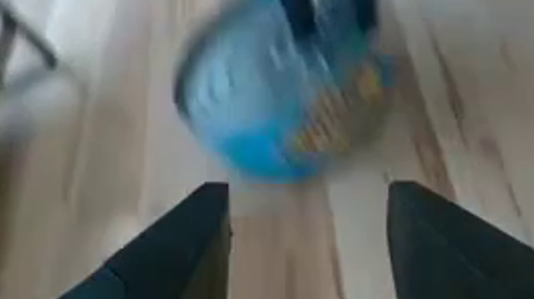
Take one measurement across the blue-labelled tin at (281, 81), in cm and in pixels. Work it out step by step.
Actual span ≈ 7.6 cm
Edges: (193, 133), (364, 34)
Span in pixels = √((364 − 193)² + (133 − 34)²) = 198 px
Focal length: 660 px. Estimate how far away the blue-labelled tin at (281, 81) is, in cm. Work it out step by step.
Distance = focal length × actual span / span in pixels = 660 × 7.6 / 198 = 25.3 cm
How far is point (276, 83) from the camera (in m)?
0.243
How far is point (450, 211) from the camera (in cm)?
9.3
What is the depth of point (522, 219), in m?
0.204
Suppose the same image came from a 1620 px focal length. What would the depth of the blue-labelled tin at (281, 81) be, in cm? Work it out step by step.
Distance = focal length × actual span / span in pixels = 1620 × 7.6 / 198 = 62.2 cm
